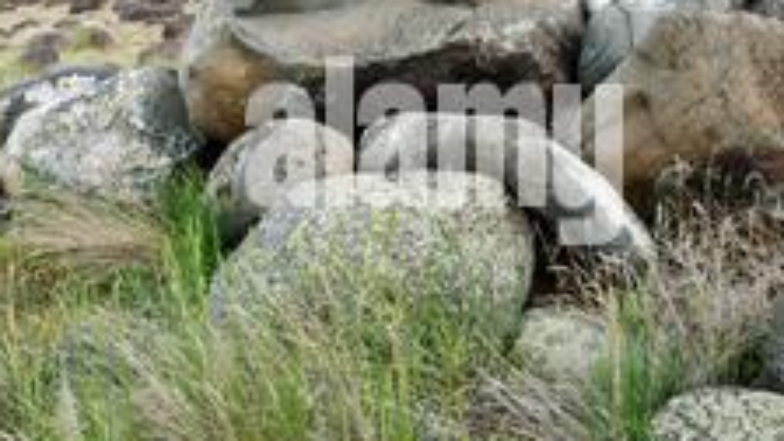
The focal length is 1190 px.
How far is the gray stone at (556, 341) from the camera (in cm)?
331.1
